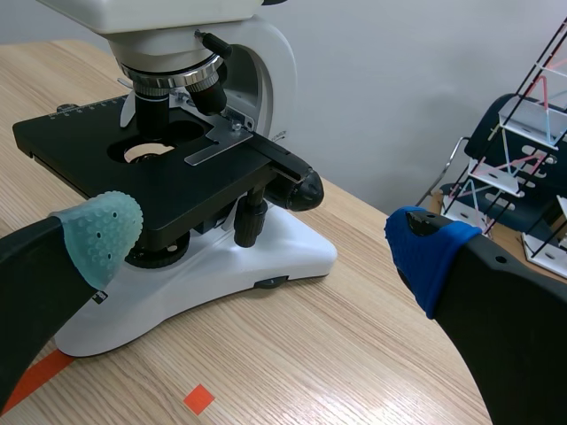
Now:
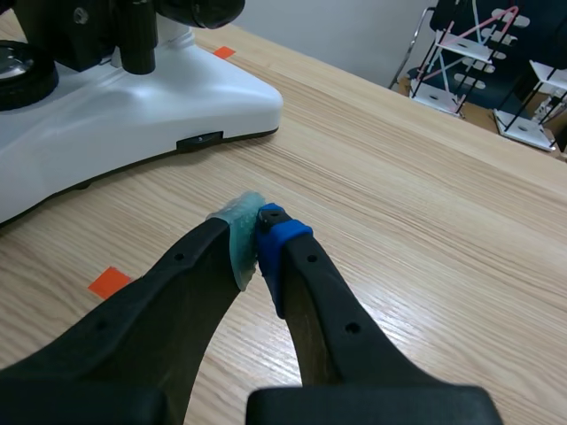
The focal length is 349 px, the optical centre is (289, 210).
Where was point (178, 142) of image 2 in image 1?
[255, 283]
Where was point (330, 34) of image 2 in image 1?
[373, 146]
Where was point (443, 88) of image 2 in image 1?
[473, 207]
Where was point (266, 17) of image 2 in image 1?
[319, 126]
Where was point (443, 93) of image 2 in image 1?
[473, 212]
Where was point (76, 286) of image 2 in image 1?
[176, 398]
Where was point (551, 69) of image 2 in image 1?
out of view
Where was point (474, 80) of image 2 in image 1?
[505, 201]
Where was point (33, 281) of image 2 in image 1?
[147, 389]
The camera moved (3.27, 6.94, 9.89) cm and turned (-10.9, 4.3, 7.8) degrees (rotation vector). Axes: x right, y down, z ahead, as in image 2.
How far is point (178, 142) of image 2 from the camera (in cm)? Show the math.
Match in image 1: (255, 283)
Lens distortion: small
Without the rotation = (255, 283) rotated by (10.9, -4.3, -7.8) degrees = (235, 222)
Parallax in y = 222 - 142 = 80 px
Pixels from centre = 222 - 210 = 12 px
Depth = (focal length * move down - pixels from centre * move ahead) / parallax = (349 * 6.94 - 12 * 9.89) / 80 = (2422.06 - 118.68) / 80 = 2303.38 / 80 = 28.8 cm
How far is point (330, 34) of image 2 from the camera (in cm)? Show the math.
Match in image 1: (373, 146)
Lens distortion: small
Without the rotation = (373, 146) rotated by (10.9, -4.3, -7.8) degrees = (335, 66)
Parallax in y = 66 - 34 = 32 px
Pixels from centre = 66 - 210 = -144 px
Depth = (focal length * move down - pixels from centre * move ahead) / parallax = (349 * 6.94 - (-144) * 9.89) / 32 = (2422.06 - (-1424.16)) / 32 = 3846.22 / 32 = 120.2 cm
